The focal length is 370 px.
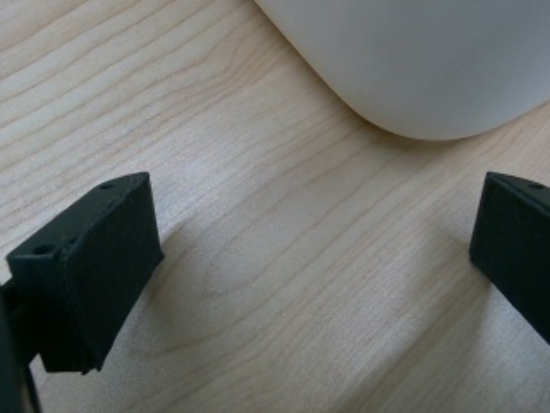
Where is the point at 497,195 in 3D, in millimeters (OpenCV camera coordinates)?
(56, -3, 90)

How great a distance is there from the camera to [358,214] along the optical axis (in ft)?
0.441

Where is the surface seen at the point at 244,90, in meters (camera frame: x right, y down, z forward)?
(-0.012, -0.046, 0.147)

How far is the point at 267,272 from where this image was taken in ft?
0.418

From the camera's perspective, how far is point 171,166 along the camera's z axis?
0.137 m

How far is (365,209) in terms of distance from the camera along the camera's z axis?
13.5 centimetres

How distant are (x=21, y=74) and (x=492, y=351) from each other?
0.646ft

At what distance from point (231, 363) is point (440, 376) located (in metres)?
0.068

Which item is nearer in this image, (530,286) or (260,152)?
(530,286)

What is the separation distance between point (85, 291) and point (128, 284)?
0.054ft

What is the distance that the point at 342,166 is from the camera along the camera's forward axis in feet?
0.458

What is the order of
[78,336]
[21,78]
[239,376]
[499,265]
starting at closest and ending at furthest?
[78,336] → [499,265] → [239,376] → [21,78]

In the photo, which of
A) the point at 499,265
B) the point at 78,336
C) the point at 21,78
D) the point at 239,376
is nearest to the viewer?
the point at 78,336

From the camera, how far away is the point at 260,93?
0.481 ft

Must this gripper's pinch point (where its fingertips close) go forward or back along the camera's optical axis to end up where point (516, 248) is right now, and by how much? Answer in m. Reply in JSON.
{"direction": "back", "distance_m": 0.028}

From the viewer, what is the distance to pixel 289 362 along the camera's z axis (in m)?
0.119

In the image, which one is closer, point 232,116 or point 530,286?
point 530,286

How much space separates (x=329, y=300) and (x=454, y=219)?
0.056 metres

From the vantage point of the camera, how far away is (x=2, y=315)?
55mm

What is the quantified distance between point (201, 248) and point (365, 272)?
2.25 inches

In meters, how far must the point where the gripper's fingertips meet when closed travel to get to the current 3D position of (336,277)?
0.025

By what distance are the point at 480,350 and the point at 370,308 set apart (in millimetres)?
39

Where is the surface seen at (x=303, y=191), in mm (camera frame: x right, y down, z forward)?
(10, -5, 136)

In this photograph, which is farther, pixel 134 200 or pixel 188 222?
pixel 188 222

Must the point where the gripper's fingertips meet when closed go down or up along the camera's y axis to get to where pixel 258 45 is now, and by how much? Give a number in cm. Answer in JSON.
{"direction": "up", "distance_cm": 7.3}

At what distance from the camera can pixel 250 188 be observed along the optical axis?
136 mm

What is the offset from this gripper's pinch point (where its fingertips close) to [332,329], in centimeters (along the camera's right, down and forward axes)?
(0.4, 3.4, 1.0)
